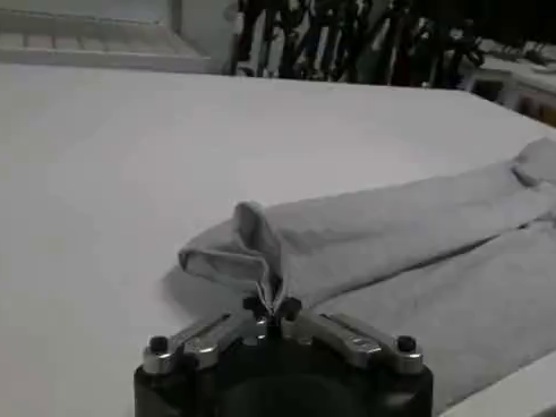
> quick check: the spot at [523, 219] or the shirt at [451, 243] closer to cam?
the shirt at [451, 243]
> Estimate the distance from the camera to the spot at [65, 43]. (in cm)
86.7 cm
> How far into the scene is the spot at [395, 216], counting from the camera (cm)?
32.3 cm
> The spot at [395, 216] and the shirt at [451, 243]: distance (cm)?
4.8 cm
> Tell me which of the spot at [405, 142] and the spot at [410, 45] sits nearer to the lens.
the spot at [405, 142]
